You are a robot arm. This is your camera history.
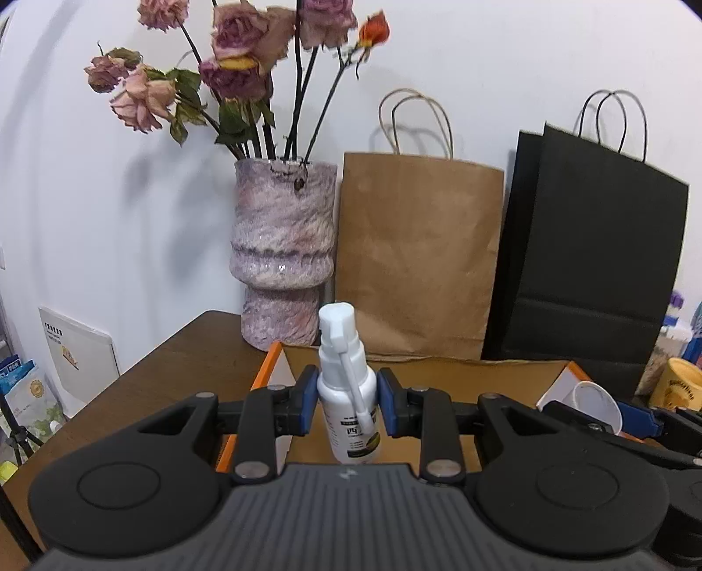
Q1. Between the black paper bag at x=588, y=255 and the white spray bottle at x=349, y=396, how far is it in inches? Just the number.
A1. 13.2

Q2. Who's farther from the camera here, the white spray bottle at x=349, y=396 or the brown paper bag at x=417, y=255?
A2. brown paper bag

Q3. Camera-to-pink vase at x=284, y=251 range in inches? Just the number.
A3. 13.8

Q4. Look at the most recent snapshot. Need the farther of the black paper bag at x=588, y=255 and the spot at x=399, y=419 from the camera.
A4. black paper bag at x=588, y=255

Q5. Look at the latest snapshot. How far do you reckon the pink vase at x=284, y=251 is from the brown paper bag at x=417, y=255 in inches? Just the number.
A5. 6.2

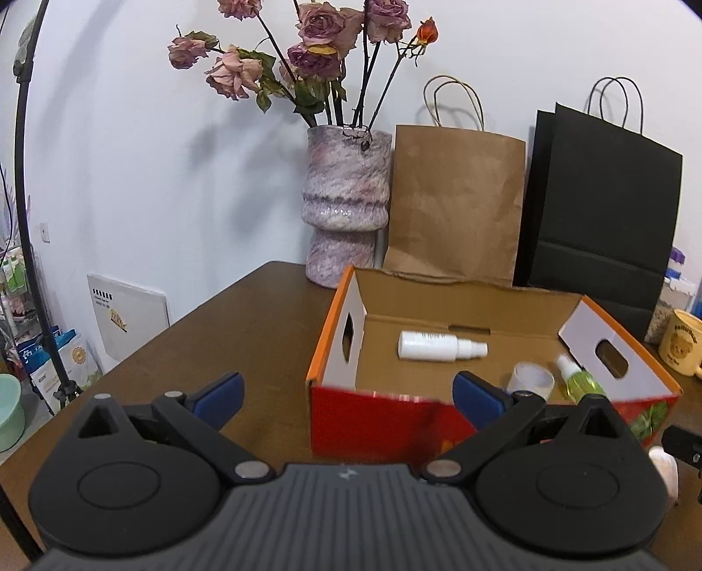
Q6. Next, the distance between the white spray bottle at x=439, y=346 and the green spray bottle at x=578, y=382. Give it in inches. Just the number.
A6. 6.1

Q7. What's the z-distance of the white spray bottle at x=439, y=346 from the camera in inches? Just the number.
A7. 12.7

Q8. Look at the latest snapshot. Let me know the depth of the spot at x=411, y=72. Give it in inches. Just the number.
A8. 17.6

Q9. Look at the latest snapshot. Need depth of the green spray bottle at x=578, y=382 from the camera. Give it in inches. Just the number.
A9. 10.3

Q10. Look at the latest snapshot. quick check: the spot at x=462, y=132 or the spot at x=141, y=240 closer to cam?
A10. spot at x=462, y=132

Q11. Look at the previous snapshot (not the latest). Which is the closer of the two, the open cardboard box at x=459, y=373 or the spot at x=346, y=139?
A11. open cardboard box at x=459, y=373

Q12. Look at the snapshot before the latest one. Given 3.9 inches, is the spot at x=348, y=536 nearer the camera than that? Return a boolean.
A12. true

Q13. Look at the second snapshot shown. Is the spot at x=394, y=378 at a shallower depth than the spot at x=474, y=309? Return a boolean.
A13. true

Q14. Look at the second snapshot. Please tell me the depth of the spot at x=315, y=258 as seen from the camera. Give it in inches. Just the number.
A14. 19.7

